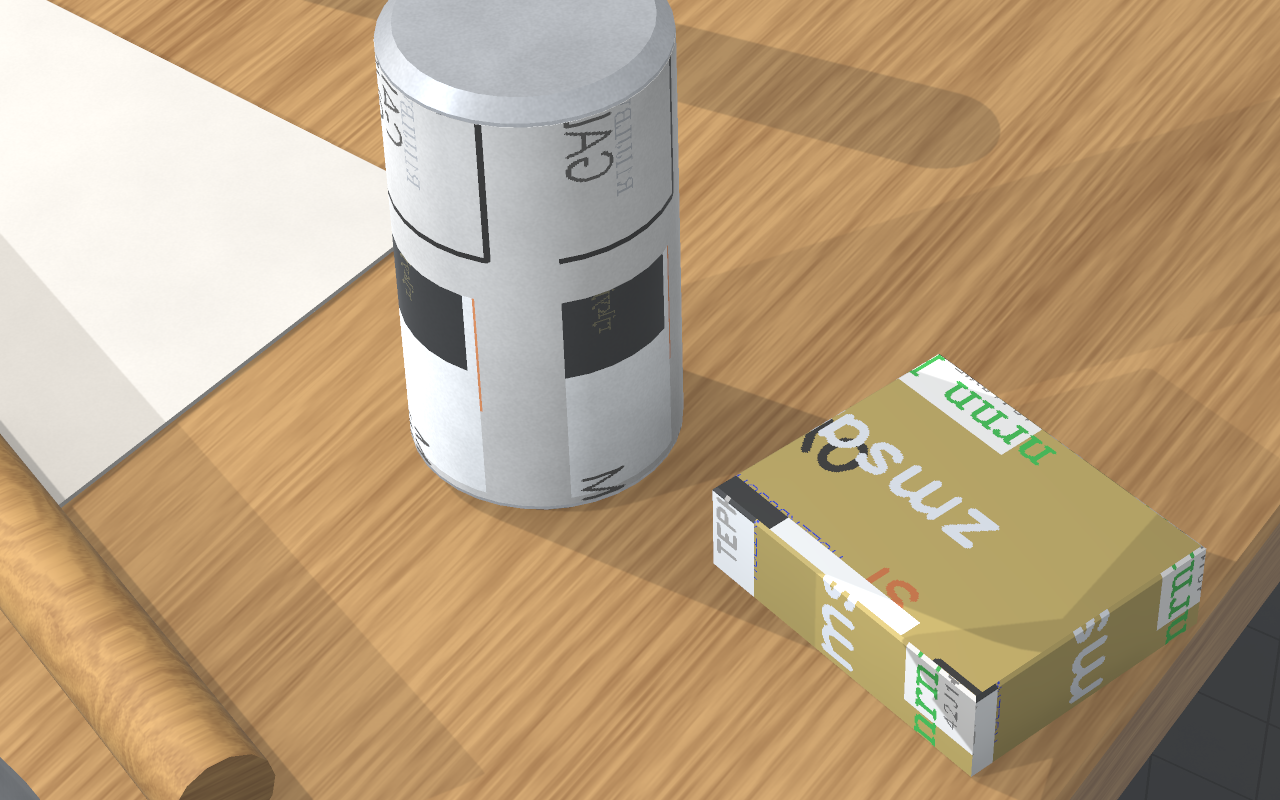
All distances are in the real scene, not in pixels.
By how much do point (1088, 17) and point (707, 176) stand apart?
126mm

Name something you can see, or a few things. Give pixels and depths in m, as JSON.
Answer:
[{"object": "box", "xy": [957, 561], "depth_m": 0.744}]

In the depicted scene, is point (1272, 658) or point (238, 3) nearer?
point (238, 3)

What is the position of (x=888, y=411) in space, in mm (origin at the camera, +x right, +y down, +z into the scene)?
(58, 3, 780)

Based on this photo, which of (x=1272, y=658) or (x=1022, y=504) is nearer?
(x=1022, y=504)

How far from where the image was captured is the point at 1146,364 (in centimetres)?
82.8

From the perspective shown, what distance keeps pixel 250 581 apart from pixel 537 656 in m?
0.07

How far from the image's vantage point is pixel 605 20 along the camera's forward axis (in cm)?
73.2

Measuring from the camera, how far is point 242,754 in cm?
70.7

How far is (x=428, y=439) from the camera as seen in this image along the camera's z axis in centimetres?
79.4

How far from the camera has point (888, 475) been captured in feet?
2.51

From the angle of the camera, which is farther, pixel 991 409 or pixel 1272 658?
pixel 1272 658

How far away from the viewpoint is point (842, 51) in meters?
0.93

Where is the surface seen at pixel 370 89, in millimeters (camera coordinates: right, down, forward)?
(-73, -85, 918)

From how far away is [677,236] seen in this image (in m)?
0.77

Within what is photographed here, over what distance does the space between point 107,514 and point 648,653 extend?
137 millimetres

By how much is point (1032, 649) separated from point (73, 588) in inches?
8.27

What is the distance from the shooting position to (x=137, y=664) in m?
0.72
